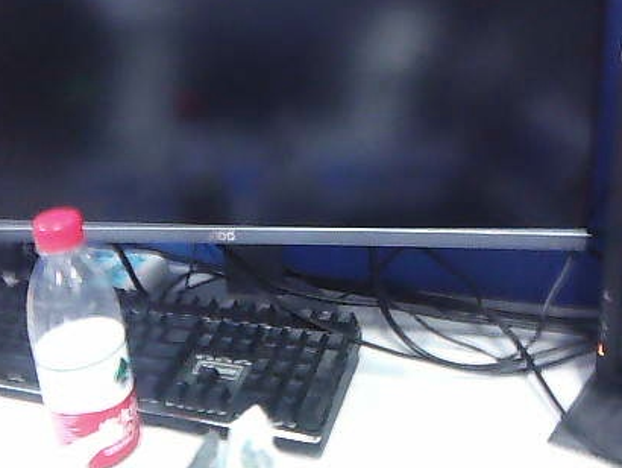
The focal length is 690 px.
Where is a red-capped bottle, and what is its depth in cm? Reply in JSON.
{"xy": [78, 338], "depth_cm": 47.4}
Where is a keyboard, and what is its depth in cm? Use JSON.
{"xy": [213, 356], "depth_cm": 61.7}
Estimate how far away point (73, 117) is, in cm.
60.5
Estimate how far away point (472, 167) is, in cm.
55.6
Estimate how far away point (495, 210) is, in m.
0.566
